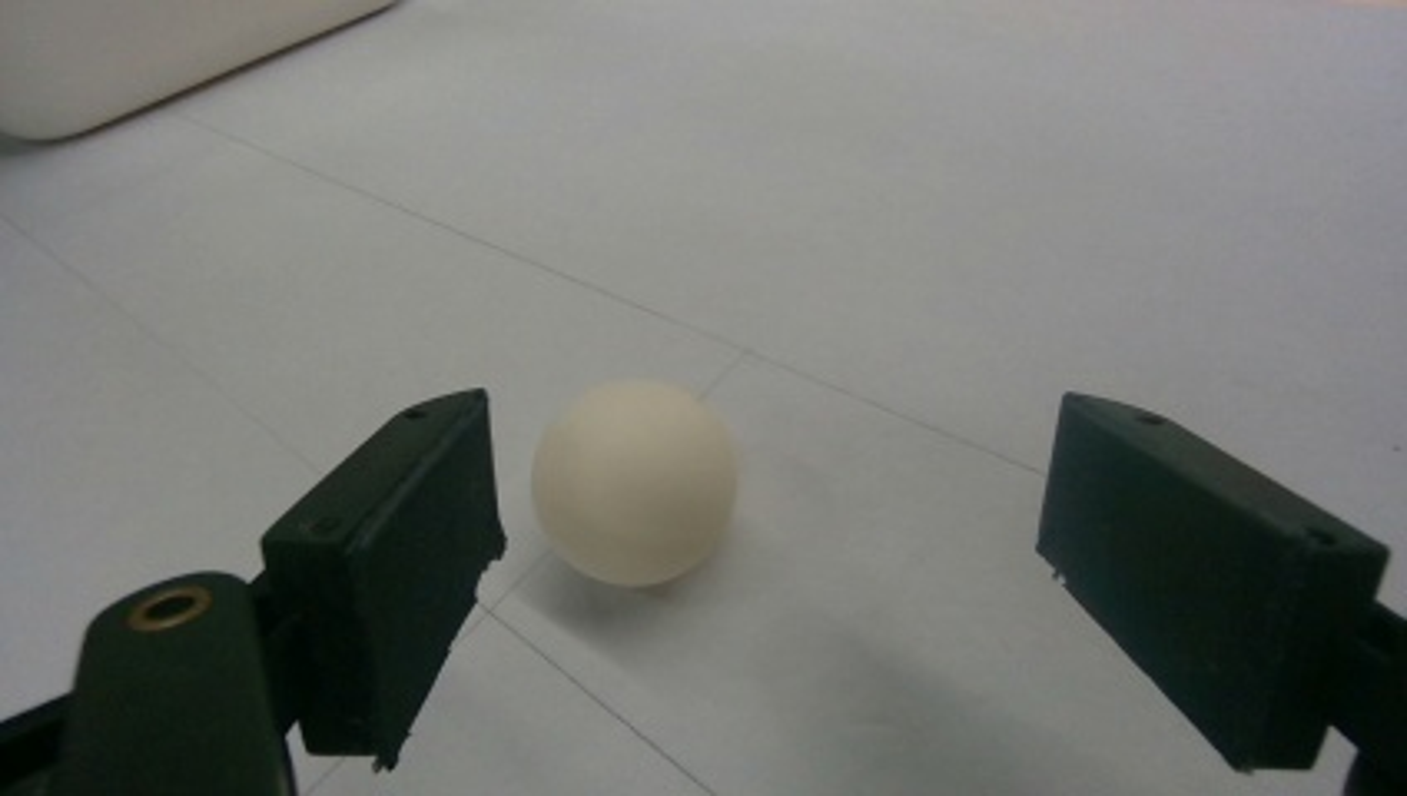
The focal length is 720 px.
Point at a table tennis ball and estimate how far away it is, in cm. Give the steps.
Position in the image: (632, 462)
Endpoints: (532, 484), (735, 484)
Apparent size = 735 - 532 = 203 px
Real size ≈ 3.7 cm
Depth = focal length * real size / apparent size = 720 * 3.7 / 203 = 13.1 cm
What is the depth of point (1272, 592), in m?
0.063
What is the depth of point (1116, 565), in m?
0.083
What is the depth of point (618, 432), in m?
0.128
